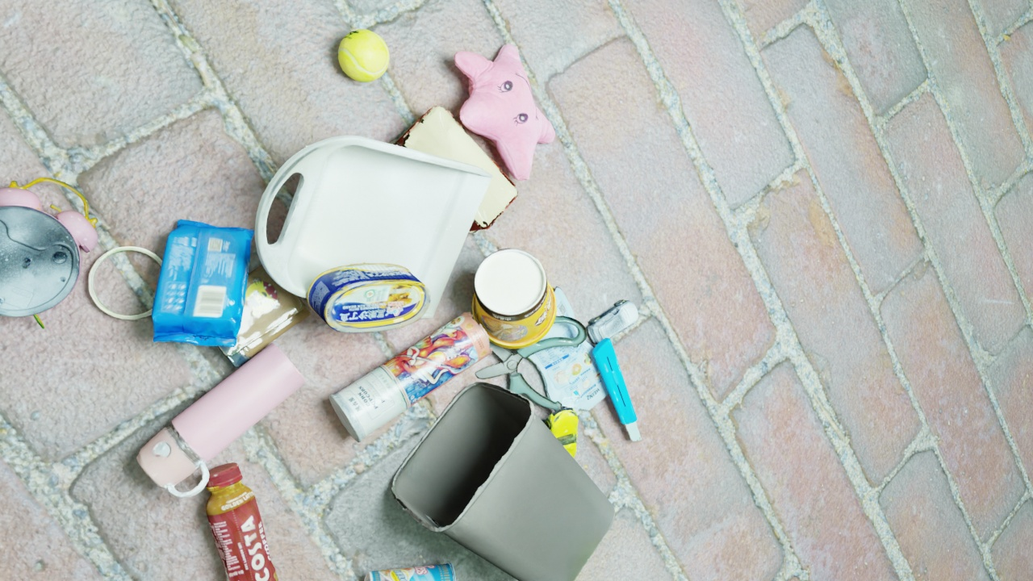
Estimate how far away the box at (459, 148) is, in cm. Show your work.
Edge pixels: (416, 120), (499, 216)
True span across the line of sight ≈ 17.3 cm
Span in pixels = √((499 − 416)² + (216 − 120)²) = 127 px
Focal length ≈ 740 px
Depth = focal length × true span / span in pixels = 740 × 17.3 / 127 = 100.8 cm
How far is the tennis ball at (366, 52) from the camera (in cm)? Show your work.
Edge pixels: (364, 28), (364, 82)
True span across the line of sight ≈ 7.0 cm
Span in pixels = 82 − 28 = 54 px
Depth = focal length × true span / span in pixels = 740 × 7.0 / 54 = 95.9 cm
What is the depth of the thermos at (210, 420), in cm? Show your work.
Edge pixels: (156, 484), (286, 354)
True span across the line of sight ≈ 21.8 cm
Span in pixels = √((286 − 156)² + (484 − 354)²) = 184 px
Depth = focal length × true span / span in pixels = 740 × 21.8 / 184 = 87.7 cm
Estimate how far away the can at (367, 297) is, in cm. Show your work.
Edge pixels: (307, 300), (427, 295)
True span across the line of sight ≈ 14.7 cm
Span in pixels = √((427 − 307)² + (300 − 295)²) = 120 px
Depth = focal length × true span / span in pixels = 740 × 14.7 / 120 = 90.7 cm
